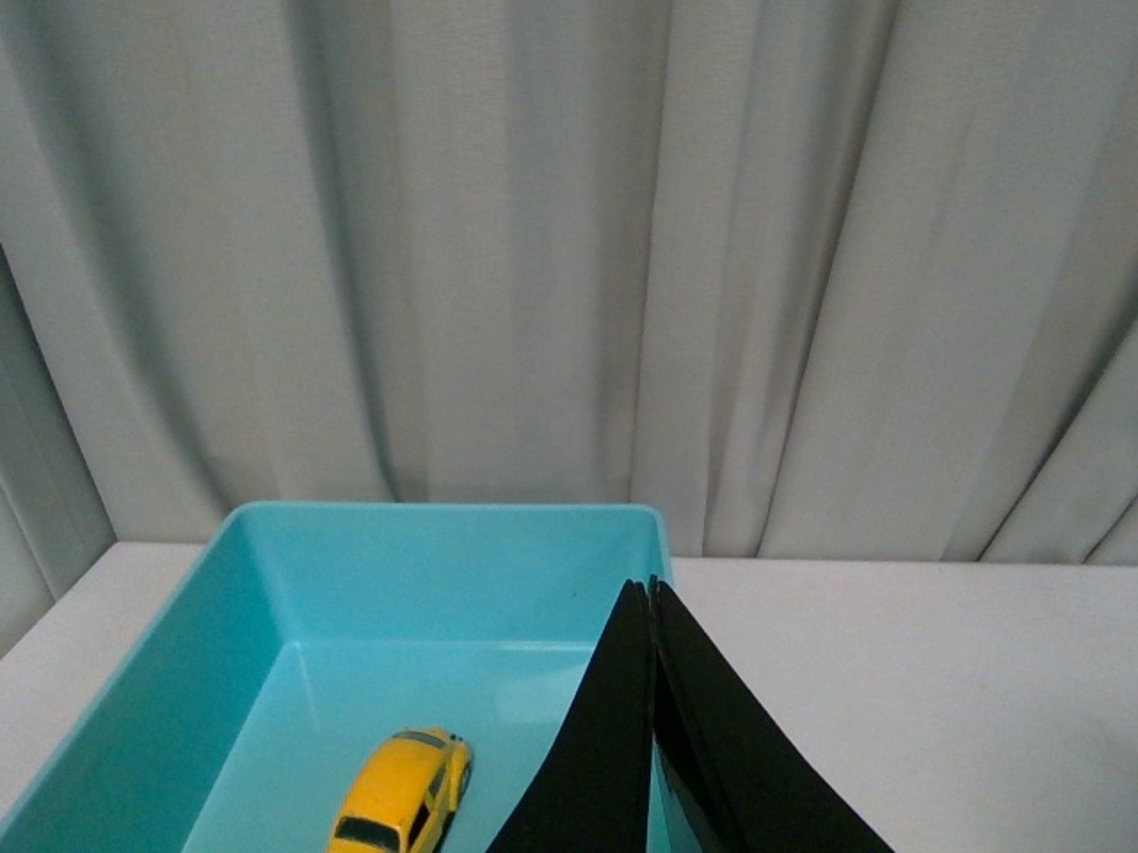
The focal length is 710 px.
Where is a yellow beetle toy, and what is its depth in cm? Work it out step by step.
Pixel: (400, 793)
Edge pixels: (356, 777), (452, 821)
Apparent span = √((452 − 356)² + (821 − 777)²) = 106 px
Physical span ≈ 5.0 cm
Distance from the camera = focal length × physical span / apparent span = 710 × 5.0 / 106 = 33.5 cm
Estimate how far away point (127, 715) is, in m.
0.299
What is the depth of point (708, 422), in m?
0.439
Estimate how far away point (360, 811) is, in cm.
29.9
